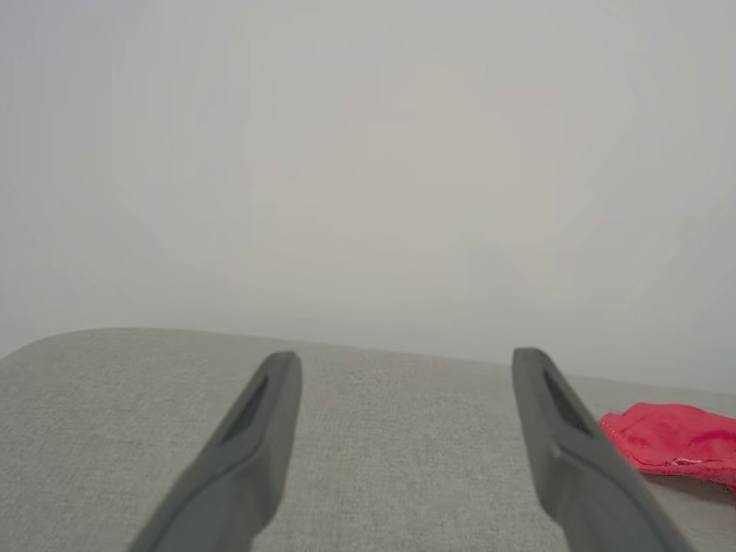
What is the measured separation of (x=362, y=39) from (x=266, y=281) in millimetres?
273

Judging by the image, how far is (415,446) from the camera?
336mm

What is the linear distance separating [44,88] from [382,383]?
43.0 centimetres

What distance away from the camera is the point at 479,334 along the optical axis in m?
0.618

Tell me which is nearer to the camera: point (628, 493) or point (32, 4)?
point (628, 493)

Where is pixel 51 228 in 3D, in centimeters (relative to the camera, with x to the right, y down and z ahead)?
(-33.6, -5.1, 59.5)

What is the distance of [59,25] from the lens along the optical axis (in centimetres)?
50.0

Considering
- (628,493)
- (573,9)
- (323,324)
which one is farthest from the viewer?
(323,324)

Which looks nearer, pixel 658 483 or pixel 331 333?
pixel 658 483

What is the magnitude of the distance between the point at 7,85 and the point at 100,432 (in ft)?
1.251

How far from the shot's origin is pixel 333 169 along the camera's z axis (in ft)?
1.783

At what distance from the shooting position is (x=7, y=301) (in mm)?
638

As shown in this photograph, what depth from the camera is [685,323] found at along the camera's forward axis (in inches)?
23.55

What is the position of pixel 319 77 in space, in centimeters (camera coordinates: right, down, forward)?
(-4.5, -18.5, 50.4)

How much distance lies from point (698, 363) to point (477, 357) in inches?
10.78

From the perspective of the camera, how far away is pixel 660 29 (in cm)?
46.5

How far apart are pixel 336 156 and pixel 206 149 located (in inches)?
5.08

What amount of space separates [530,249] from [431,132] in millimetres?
168

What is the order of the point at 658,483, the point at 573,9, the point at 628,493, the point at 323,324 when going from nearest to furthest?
the point at 628,493, the point at 658,483, the point at 573,9, the point at 323,324

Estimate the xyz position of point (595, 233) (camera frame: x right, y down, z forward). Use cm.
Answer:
(24.3, -4.6, 55.6)

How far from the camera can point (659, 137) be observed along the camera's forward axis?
508 mm

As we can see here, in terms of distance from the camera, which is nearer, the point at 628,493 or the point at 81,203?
the point at 628,493

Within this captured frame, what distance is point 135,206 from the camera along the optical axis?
1.892ft
